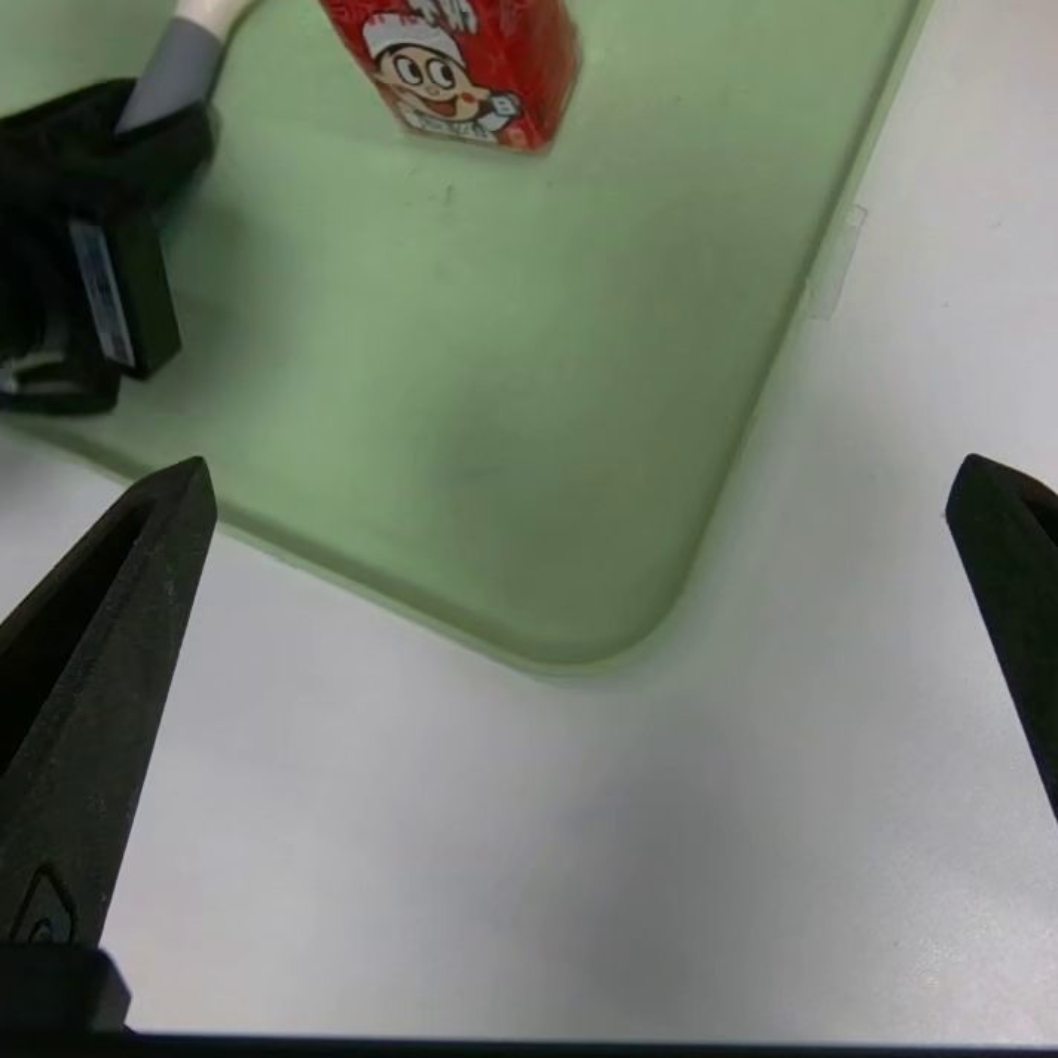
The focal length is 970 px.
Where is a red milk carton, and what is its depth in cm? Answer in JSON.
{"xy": [464, 49], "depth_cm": 23.5}
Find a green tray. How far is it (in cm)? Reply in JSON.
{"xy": [491, 320], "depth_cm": 27.3}
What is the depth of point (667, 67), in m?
0.268
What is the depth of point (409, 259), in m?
0.284
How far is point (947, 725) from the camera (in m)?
0.224
